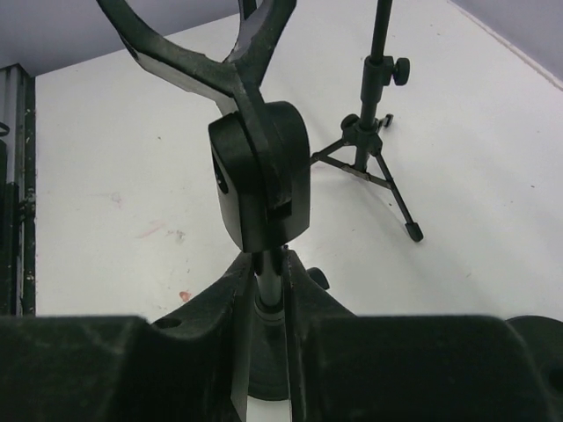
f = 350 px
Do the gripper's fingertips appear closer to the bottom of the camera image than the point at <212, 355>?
No.
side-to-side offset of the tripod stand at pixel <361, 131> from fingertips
Right by 8.4 cm.
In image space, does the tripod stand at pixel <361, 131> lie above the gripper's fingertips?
Yes.
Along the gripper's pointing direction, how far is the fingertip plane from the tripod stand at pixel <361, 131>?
~20.0 cm.
